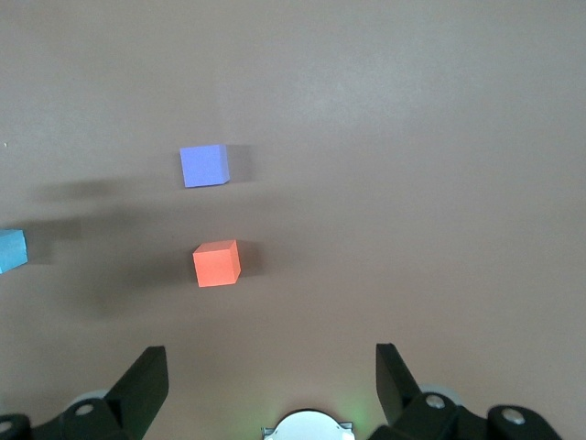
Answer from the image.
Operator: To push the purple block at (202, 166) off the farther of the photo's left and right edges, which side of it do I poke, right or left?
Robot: left
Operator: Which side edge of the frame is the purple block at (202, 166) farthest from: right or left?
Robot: right
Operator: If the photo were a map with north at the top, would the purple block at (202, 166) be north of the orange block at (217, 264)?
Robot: yes
